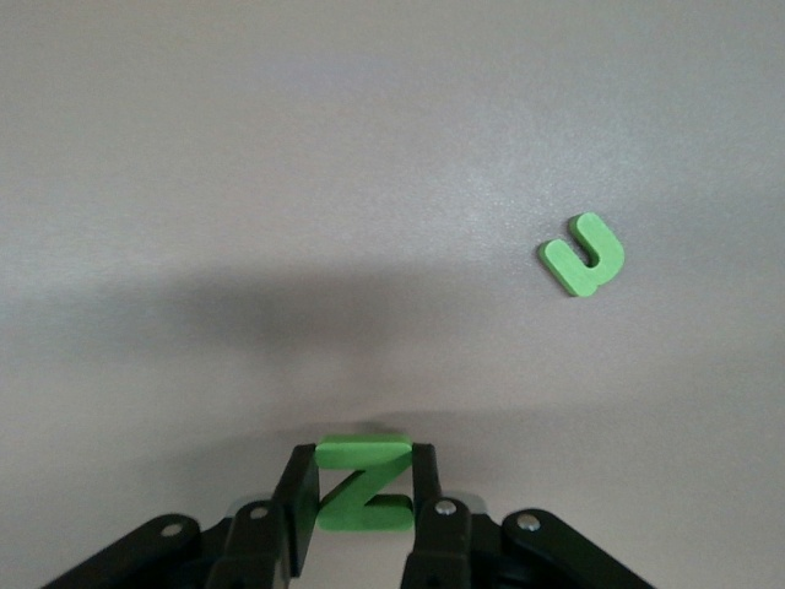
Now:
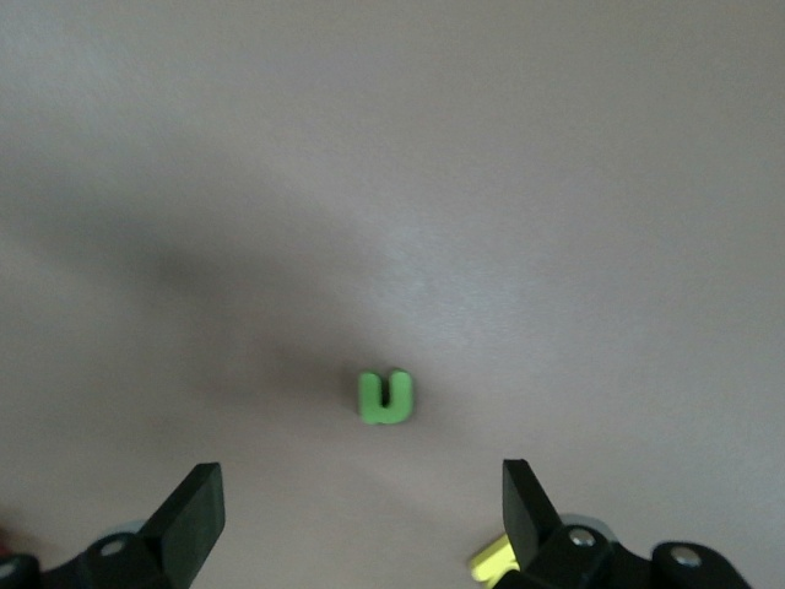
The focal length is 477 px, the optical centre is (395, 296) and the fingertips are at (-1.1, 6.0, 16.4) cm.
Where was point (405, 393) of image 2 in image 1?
[605, 234]
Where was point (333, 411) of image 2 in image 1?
[538, 311]
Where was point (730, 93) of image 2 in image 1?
out of view
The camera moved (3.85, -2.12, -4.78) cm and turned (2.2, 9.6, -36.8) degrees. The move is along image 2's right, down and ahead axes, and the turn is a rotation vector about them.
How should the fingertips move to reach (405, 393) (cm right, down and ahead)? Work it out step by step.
Same point in image 1: (605, 234)
Lens distortion: small
Without the rotation = (605, 234) rotated by (-2.2, -9.6, 36.8) degrees = (510, 361)
Disparity in x = 510 - 405 = 105 px
Pixels from centre = 510 - 395 = 115 px
Depth = (focal length * move right - pixels from centre * move ahead) / disparity = (477 * 3.85 - 115 * (-4.78)) / 105 = (1836.45 - (-549.7)) / 105 = 2386.15 / 105 = 22.7 cm
Right of the camera = (x - centre x) * depth / focal length = (405 - 395) * 22.7 / 477 = 0.5 cm
Down from the camera = (y - centre y) * depth / focal length = (393 - 296) * 22.7 / 477 = 4.6 cm
From the fingertips = (right, down, depth) - fingertips = (0.5, 4.6, 22.7) - (-1.1, 6.0, 16.4) = (1.6, -1.4, 6.3) cm
Would the fingertips close on that exact spot? no
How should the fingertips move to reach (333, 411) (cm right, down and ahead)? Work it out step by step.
Same point in image 1: (538, 311)
Lens distortion: small
Without the rotation = (538, 311) rotated by (-2.2, -9.6, 36.8) degrees = (418, 384)
Disparity in x = 418 - 333 = 85 px
Pixels from centre = 418 - 395 = 23 px
Depth = (focal length * move right - pixels from centre * move ahead) / disparity = (477 * 3.85 - 23 * (-4.78)) / 85 = (1836.45 - (-109.94)) / 85 = 1946.39 / 85 = 22.9 cm
Right of the camera = (x - centre x) * depth / focal length = (333 - 395) * 22.9 / 477 = -3.0 cm
Down from the camera = (y - centre y) * depth / focal length = (411 - 296) * 22.9 / 477 = 5.5 cm
From the fingertips = (right, down, depth) - fingertips = (-3.0, 5.5, 22.9) - (-1.1, 6.0, 16.4) = (-1.9, -0.5, 6.5) cm
Would the fingertips close on that exact spot? no
